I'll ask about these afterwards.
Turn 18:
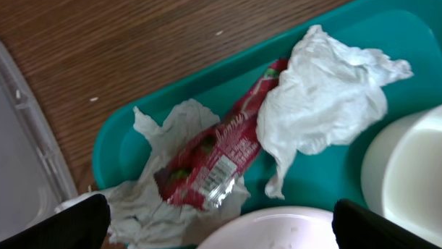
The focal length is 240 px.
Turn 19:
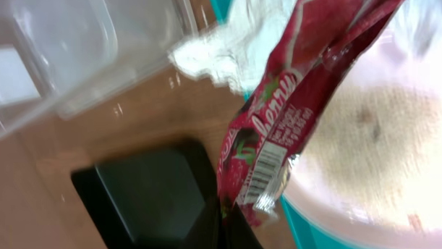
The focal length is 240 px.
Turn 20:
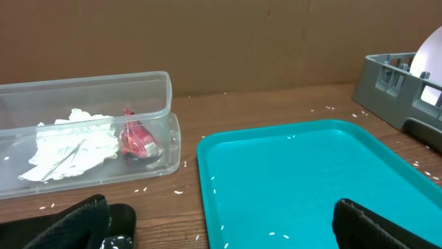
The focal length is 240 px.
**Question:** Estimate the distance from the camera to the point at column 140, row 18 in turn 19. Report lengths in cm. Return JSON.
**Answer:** {"result_cm": 25.2}

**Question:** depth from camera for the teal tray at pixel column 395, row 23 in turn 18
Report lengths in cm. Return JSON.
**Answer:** {"result_cm": 18.1}

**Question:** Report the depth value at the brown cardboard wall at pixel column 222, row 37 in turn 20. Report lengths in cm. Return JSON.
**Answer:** {"result_cm": 55.1}

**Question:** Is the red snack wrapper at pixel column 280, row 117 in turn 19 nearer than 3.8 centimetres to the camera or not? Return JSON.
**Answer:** {"result": false}

